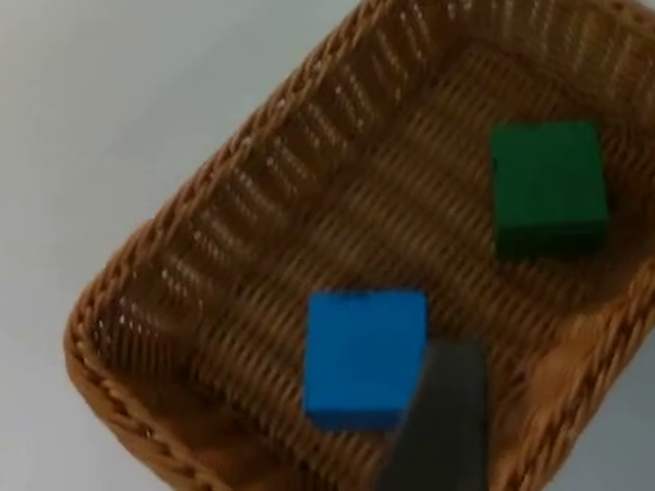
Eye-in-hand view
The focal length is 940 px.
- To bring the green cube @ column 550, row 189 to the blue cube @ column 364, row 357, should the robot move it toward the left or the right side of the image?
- Left.
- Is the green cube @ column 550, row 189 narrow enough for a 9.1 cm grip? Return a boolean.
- True
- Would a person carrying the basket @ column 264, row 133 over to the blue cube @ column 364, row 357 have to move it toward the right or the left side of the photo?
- Right.
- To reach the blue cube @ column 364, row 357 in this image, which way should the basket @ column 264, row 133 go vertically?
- Down.
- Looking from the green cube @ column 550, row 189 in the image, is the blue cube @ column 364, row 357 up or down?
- Down.
